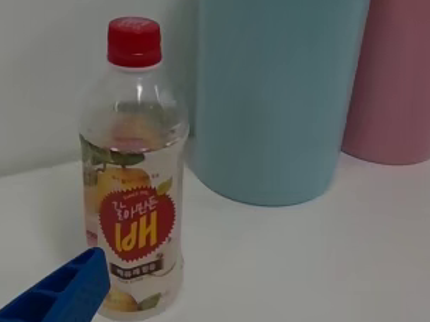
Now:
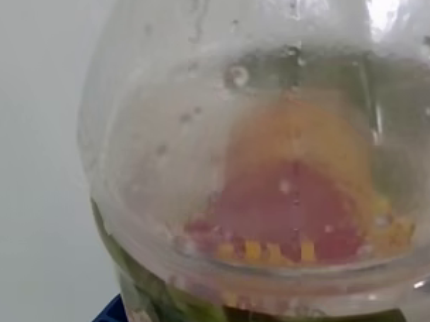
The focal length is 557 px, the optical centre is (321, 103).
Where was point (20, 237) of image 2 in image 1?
out of view
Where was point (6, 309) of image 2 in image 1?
out of view
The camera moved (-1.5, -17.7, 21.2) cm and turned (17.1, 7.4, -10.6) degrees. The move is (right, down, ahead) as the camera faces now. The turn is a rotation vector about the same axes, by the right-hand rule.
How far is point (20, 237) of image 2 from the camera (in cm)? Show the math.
In image 1: out of view, so can't triangulate
Estimated depth ≈ 29.9 cm
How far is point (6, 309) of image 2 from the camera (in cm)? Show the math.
In image 1: out of view, so can't triangulate
Estimated depth ≈ 30.7 cm
